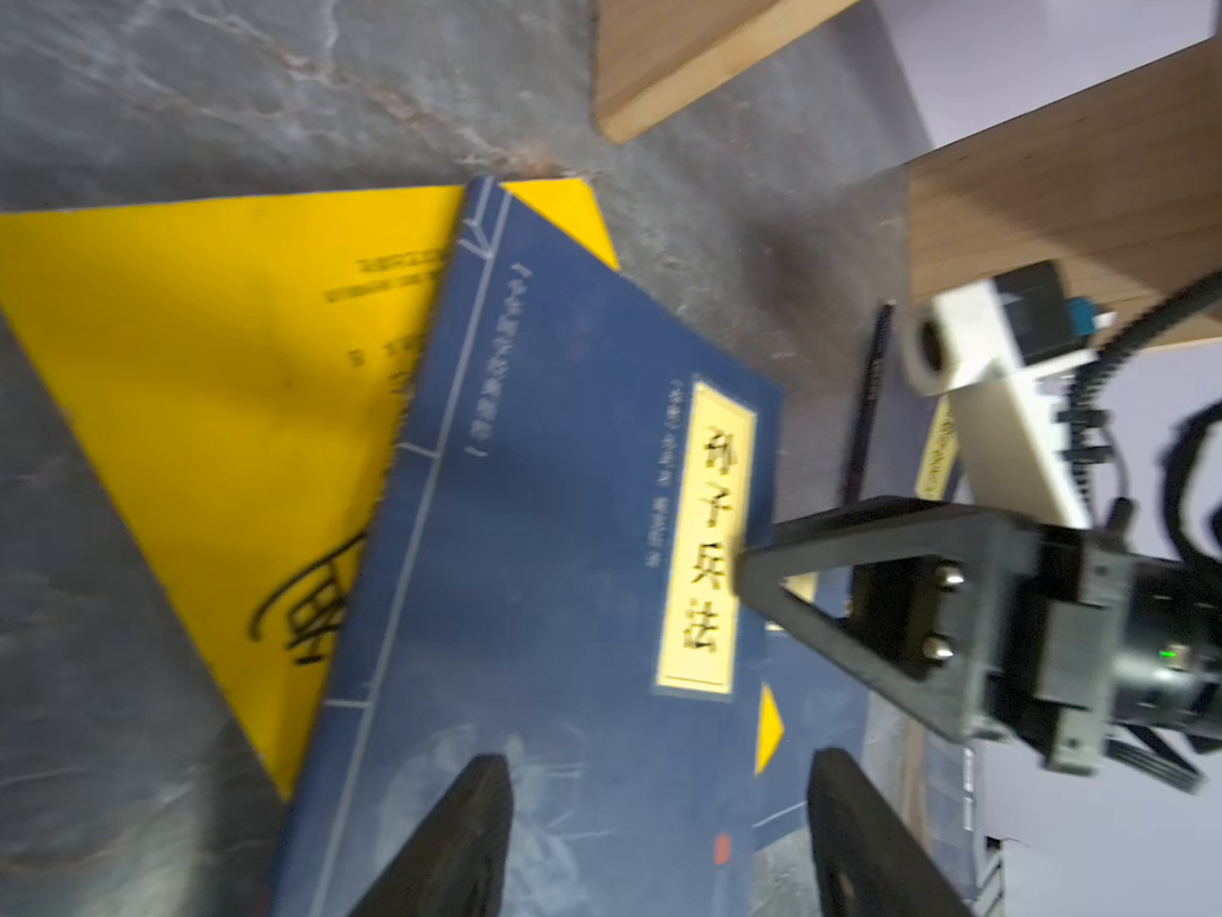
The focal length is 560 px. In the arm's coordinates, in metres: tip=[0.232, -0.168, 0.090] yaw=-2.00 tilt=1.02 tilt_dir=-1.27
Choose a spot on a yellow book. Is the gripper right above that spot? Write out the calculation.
Yellow book: pixel (218, 326)
Going straight down, the gripper lands at: (476, 734)
Offset right in the picture ≈ -0.051 m
Offset up in the picture ≈ 0.077 m
Picture right, in the arm's axes = (cos(yaw), sin(yaw)) = (cos(-2.00), sin(-2.00)) = (-0.416, -0.909)
Picture up, in the arm's axes = (-sin(yaw), cos(yaw)) = (0.909, -0.416)
Move = offset right · picture right + offset up · picture up = -0.051 · (-0.416, -0.909) + 0.077 · (0.909, -0.416) = (0.091, 0.014) m
Target = tip + move = (0.232, -0.168) + (0.091, 0.014) = (0.323, -0.154) m
Distance to move = √(0.091² + 0.014²) = 0.092 m
Lined up (within 0.02 m)? 0.092 ≥ 0.02, so no
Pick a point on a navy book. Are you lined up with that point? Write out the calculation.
Navy book: pixel (553, 636)
Going straight down, the gripper lands at: (476, 734)
Offset right in the picture ≈ 0.019 m
Offset up in the picture ≈ 0.018 m
Picture right, in the arm's axes = (cos(yaw), sin(yaw)) = (cos(-2.00), sin(-2.00)) = (-0.416, -0.909)
Picture up, in the arm's axes = (-sin(yaw), cos(yaw)) = (0.909, -0.416)
Move = offset right · picture right + offset up · picture up = 0.019 · (-0.416, -0.909) + 0.018 · (0.909, -0.416) = (0.008, -0.025) m
Target = tip + move = (0.232, -0.168) + (0.008, -0.025) = (0.240, -0.193) m
Distance to move = √(0.008² + (-0.025)²) = 0.026 m
Lined up (within 0.02 m)? 0.026 ≥ 0.02, so no
